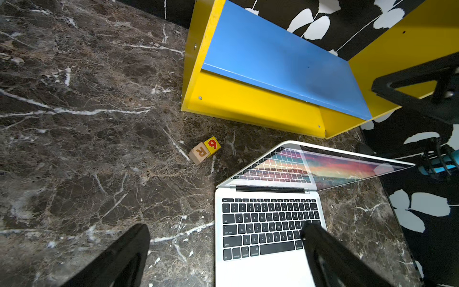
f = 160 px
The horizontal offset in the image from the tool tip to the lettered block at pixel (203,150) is 4.4 centimetres left.
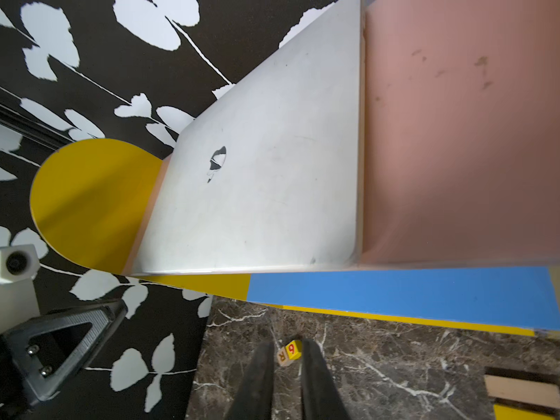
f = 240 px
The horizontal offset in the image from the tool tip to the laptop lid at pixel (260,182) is 2.0 centimetres left.
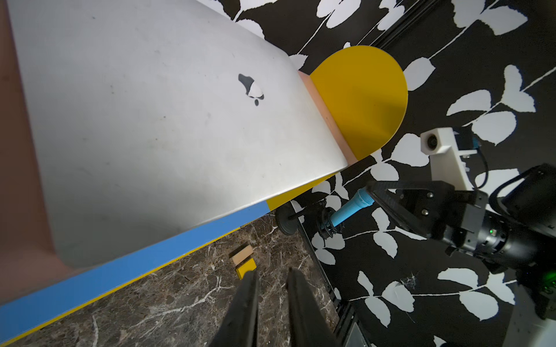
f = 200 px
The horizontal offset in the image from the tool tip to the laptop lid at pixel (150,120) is 7.1 centimetres left.
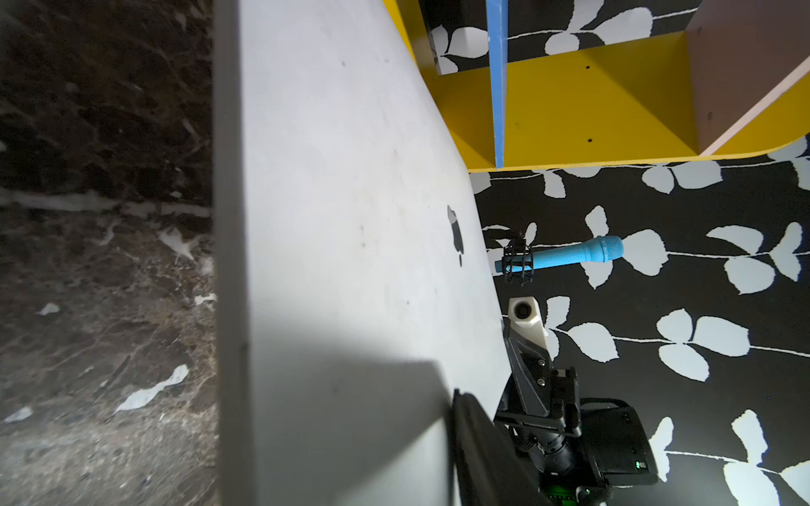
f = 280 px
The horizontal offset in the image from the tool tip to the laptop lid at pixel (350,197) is 1.1 centimetres left.
